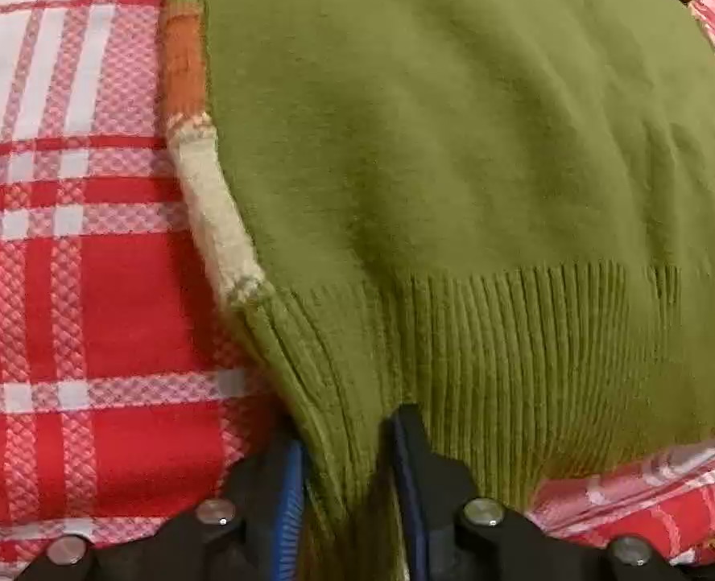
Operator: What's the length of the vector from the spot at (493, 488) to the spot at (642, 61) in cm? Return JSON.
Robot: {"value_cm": 21.3}
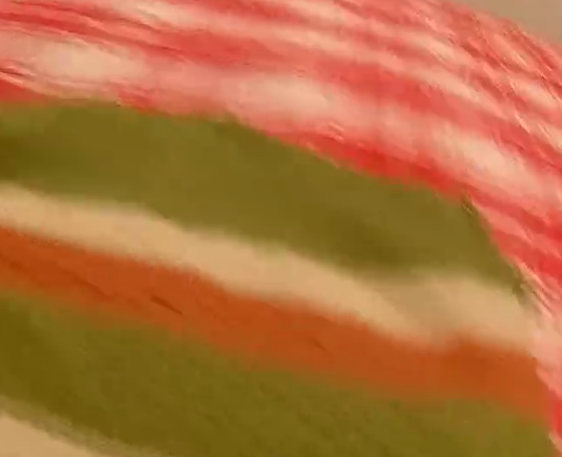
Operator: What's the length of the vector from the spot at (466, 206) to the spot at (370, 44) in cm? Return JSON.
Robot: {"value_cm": 33.2}
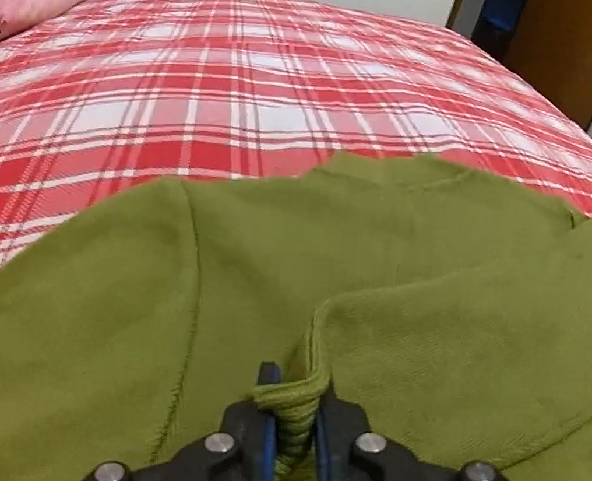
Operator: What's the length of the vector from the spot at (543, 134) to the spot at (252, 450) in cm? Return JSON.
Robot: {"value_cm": 65.3}
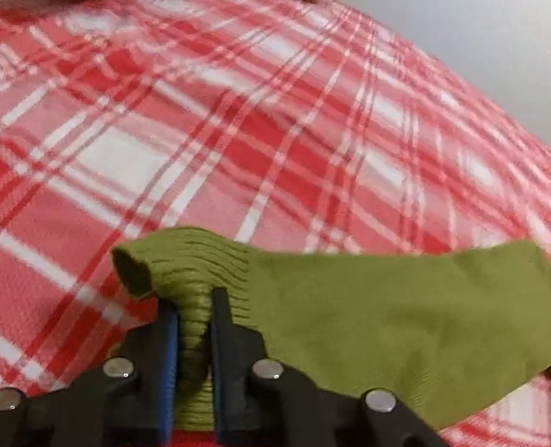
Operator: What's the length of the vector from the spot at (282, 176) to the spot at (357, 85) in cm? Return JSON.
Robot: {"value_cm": 28.6}
